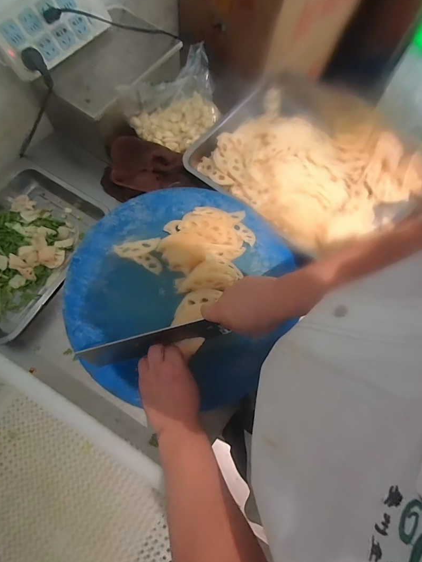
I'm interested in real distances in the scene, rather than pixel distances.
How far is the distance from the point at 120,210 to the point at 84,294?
18.3 centimetres

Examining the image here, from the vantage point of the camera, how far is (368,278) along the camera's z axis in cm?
29.7

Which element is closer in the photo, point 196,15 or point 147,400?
point 147,400

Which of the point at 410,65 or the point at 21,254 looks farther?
the point at 410,65

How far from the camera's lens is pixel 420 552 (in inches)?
5.69

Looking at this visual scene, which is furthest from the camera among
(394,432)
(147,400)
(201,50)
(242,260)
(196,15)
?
(196,15)

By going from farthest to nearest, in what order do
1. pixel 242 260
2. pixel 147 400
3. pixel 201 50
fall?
pixel 201 50 → pixel 242 260 → pixel 147 400

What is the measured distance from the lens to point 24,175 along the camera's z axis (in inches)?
26.93

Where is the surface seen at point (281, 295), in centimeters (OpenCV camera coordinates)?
(9.1, 1.9, 39.8)

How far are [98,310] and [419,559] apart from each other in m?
0.501

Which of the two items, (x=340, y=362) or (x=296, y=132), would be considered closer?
(x=340, y=362)

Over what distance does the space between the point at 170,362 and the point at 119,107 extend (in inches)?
21.47

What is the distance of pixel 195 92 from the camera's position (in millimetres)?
738

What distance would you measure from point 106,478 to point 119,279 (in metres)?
0.345

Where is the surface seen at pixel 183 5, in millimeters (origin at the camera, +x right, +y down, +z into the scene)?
(-76, -753, 862)

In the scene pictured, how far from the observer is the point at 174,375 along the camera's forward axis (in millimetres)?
409

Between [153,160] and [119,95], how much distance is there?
0.136m

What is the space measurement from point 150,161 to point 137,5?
1.405 feet

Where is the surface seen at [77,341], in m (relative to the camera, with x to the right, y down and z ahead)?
(-0.228, 0.104, 0.518)

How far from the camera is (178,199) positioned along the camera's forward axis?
24.59 inches

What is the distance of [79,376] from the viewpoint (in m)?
0.569

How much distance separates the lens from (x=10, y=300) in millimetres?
614

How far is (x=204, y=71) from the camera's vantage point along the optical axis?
0.657 m
